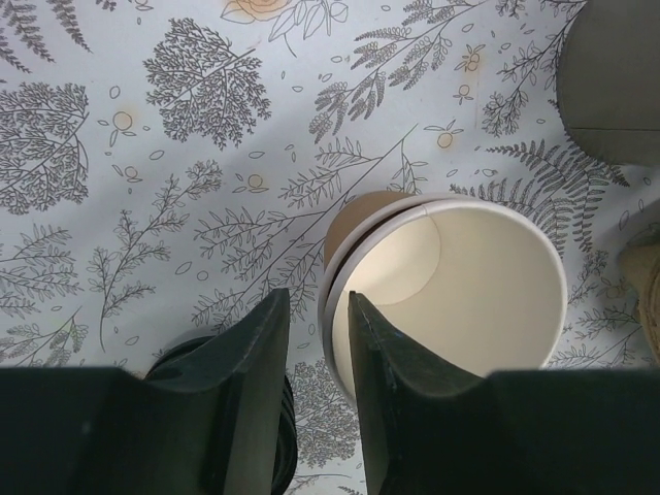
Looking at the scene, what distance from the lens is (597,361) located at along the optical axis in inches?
11.15

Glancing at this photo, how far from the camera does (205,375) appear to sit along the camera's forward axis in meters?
0.073

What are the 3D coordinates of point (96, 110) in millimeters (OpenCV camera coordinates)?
(-113, -70, 200)

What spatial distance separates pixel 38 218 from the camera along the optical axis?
0.212m

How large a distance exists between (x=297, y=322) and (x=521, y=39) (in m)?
0.200

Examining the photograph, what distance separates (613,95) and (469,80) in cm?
6.7

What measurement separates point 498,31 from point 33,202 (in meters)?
0.260

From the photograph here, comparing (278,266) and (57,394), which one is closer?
(57,394)

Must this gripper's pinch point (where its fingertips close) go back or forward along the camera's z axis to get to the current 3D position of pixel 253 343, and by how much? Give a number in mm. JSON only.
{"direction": "back", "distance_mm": 56}

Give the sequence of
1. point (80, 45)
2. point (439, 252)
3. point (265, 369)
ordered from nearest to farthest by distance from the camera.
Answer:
point (265, 369), point (80, 45), point (439, 252)

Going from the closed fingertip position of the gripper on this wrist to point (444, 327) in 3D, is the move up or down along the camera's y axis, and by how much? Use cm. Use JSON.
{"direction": "down", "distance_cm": 2.2}

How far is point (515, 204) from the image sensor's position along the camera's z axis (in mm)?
241

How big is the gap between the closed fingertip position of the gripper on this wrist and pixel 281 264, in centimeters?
8.9

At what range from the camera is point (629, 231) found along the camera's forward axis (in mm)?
255

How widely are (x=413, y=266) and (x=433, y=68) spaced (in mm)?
109

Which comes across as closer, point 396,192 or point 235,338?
point 235,338

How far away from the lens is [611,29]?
190 millimetres

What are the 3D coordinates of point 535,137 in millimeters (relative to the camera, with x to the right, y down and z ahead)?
(123, -65, 230)

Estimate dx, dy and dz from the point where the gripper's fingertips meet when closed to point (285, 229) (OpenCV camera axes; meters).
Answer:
(-0.019, -0.030, 0.080)

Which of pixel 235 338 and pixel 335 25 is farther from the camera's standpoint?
pixel 335 25

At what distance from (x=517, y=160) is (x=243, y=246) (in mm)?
165

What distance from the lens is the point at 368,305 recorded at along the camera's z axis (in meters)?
0.123

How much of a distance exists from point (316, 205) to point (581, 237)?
169 mm

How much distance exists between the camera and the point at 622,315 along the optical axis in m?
0.274

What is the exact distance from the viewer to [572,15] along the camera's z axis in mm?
213

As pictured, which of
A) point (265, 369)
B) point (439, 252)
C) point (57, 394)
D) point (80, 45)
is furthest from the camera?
point (439, 252)

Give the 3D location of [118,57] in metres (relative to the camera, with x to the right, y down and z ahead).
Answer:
(-0.099, -0.094, 0.194)
